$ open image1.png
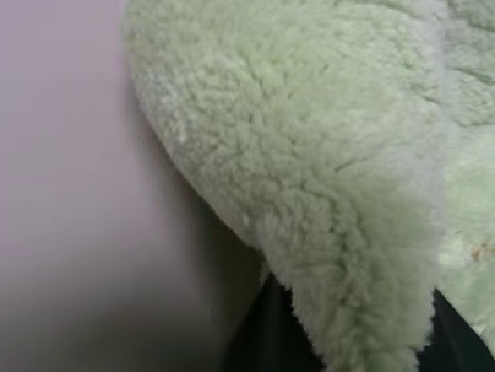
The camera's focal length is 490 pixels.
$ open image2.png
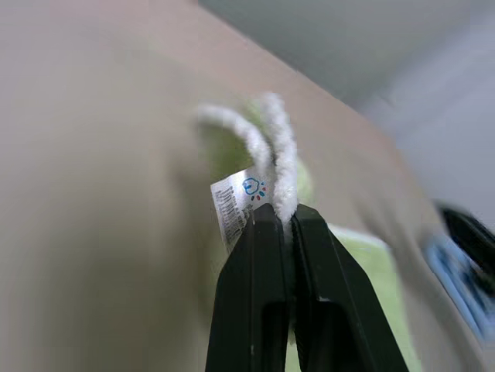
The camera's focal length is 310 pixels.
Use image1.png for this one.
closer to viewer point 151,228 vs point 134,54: point 134,54
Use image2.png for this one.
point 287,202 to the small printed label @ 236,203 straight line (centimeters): 2.7
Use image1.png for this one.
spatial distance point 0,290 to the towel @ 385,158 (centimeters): 8.2
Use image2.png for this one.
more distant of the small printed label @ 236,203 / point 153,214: point 153,214
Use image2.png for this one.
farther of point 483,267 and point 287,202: point 483,267
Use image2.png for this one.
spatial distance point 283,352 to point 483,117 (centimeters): 94.3
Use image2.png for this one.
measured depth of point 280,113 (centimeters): 10.3
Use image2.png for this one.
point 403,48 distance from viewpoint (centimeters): 81.1
